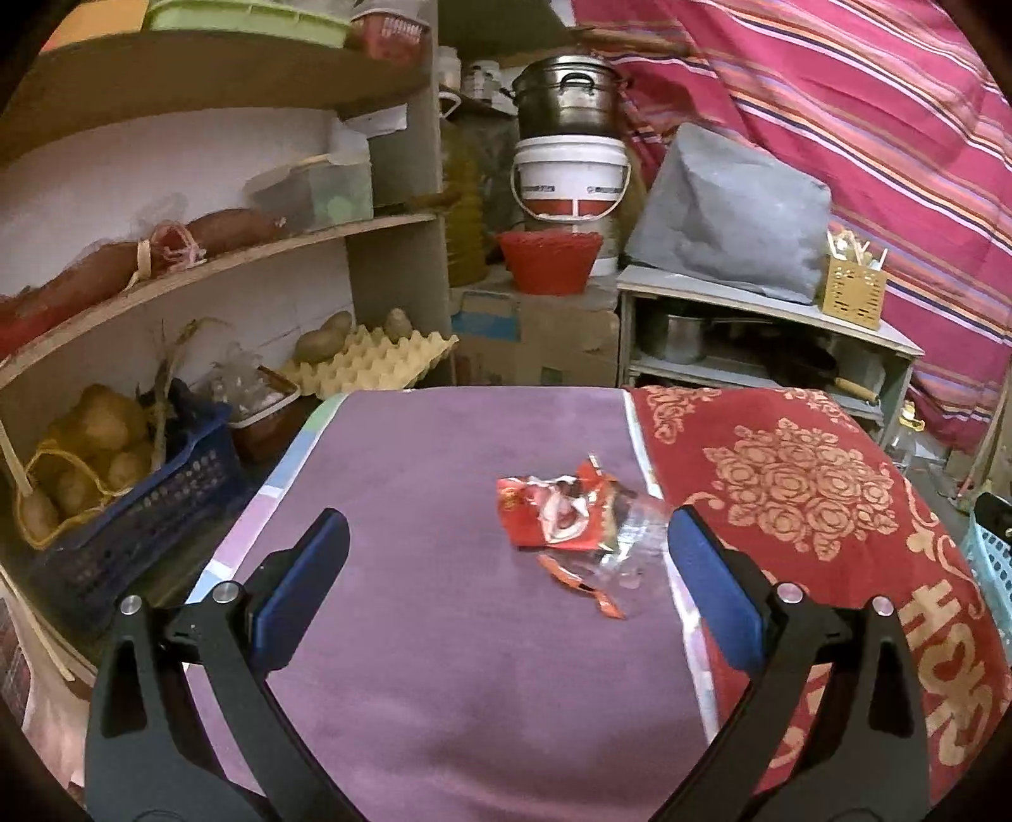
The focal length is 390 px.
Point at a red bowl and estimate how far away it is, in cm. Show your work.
Pixel: (553, 261)
Edge pixels: (506, 262), (594, 262)
Size in pixels = 594 − 506 = 88 px
Physical size ≈ 18.3 cm
Distance from the camera = focal length × physical size / size in pixels = 390 × 18.3 / 88 = 81.1 cm
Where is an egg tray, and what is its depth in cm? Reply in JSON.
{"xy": [370, 363], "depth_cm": 69.5}
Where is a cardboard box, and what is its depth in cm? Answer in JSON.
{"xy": [518, 337], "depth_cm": 76.7}
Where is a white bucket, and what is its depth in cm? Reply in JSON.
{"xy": [574, 178], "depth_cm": 81.6}
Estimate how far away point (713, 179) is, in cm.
65.6
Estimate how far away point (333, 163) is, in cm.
45.5
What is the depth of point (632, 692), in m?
0.166
